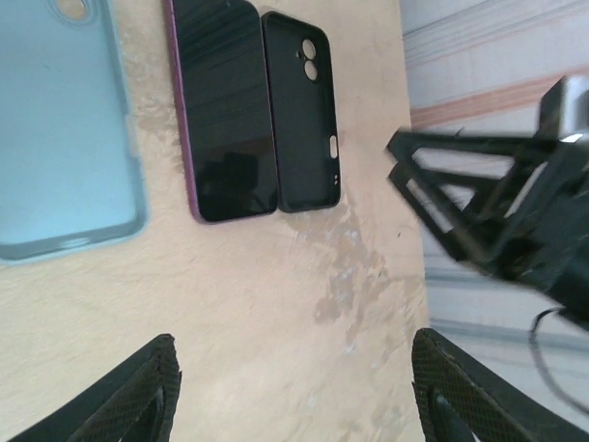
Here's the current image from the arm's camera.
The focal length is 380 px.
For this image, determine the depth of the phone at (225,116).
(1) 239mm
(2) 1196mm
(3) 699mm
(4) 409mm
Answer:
1
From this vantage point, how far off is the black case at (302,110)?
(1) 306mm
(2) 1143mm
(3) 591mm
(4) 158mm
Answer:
1
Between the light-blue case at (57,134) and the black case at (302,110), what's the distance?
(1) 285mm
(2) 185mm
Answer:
2
